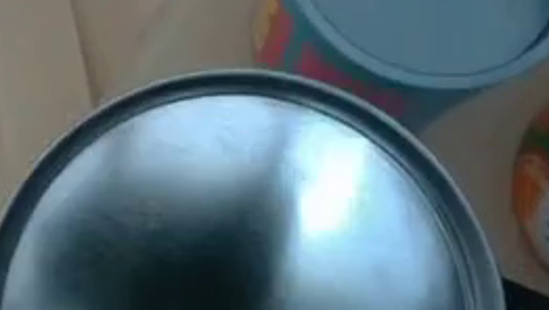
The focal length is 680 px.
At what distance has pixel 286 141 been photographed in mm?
89

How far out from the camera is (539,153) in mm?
190

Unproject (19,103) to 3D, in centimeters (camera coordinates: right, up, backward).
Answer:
(-13.0, 2.6, -33.2)

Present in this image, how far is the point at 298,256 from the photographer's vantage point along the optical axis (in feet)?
0.28

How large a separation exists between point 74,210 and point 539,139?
0.476ft

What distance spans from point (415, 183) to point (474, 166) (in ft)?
0.39

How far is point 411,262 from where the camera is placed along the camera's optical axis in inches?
3.45

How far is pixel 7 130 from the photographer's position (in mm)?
329

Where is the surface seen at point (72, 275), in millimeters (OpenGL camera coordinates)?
(-26, -15, -83)

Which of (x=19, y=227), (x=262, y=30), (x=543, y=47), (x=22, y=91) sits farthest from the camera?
(x=22, y=91)

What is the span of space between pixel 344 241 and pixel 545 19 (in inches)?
3.38

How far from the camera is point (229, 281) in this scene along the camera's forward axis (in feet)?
0.28

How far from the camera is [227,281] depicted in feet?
0.28

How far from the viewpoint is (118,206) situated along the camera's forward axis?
0.282 ft

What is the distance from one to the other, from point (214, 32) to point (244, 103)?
4.57 inches

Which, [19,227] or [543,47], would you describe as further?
[543,47]

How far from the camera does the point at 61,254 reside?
0.275 feet

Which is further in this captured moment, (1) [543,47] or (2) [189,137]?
(1) [543,47]

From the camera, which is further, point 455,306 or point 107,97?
point 107,97

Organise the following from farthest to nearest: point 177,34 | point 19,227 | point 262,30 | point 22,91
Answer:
point 22,91, point 177,34, point 262,30, point 19,227

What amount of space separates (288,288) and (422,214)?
1.9 cm

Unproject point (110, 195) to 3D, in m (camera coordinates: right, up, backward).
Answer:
(-0.021, -0.005, -0.086)
